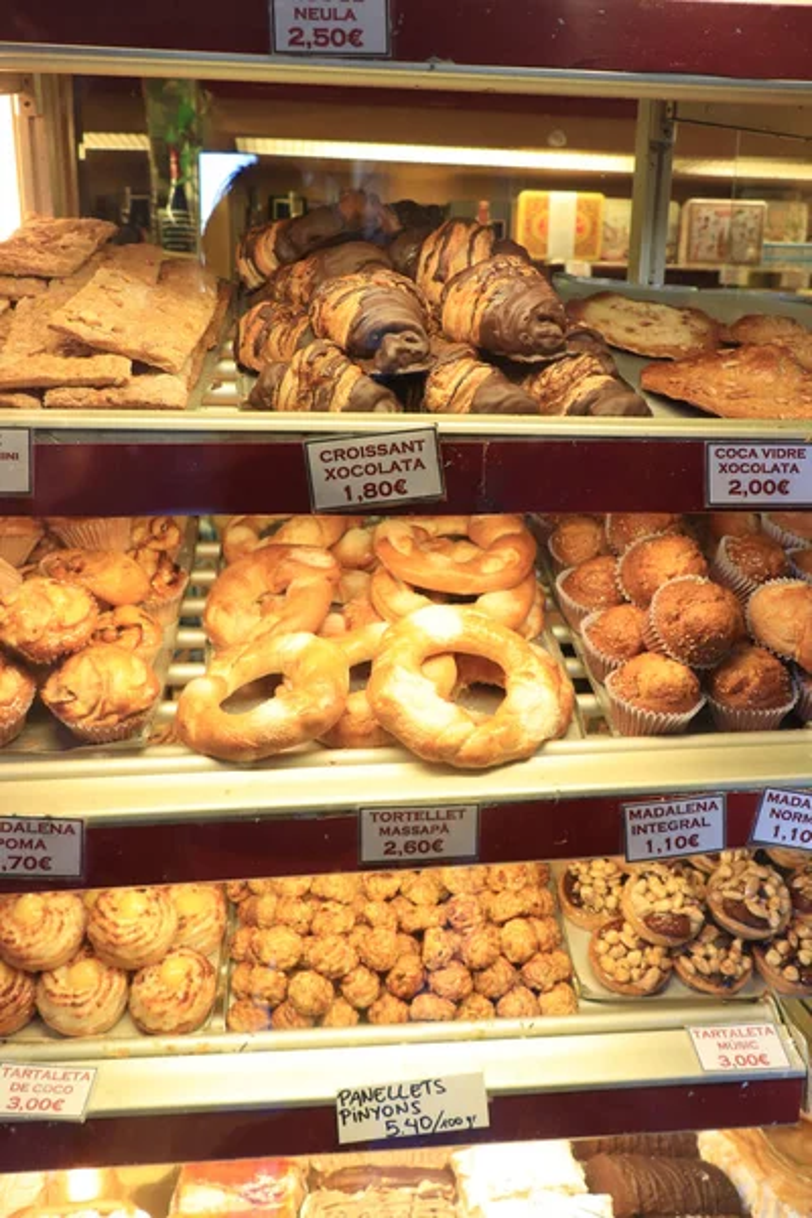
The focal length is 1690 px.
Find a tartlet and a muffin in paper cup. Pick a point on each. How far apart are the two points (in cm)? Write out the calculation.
Tartlet: at (102, 693), depth ≈ 111.5 cm
Muffin in paper cup: at (644, 717), depth ≈ 117.8 cm
Difference in the image plane ≈ 36.7 cm
Depth difference = 117.8 − 111.5 = 6.3 cm
Total distance = √(difference in the image plane² + depth difference²) = √(36.7² + 6.3²) = 37.2 cm
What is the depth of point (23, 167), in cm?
133.5
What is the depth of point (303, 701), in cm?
110.8
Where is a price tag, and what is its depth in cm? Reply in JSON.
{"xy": [413, 1109], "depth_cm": 118.2}
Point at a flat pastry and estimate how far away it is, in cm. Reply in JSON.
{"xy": [646, 325], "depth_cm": 131.4}
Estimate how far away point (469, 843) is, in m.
1.09
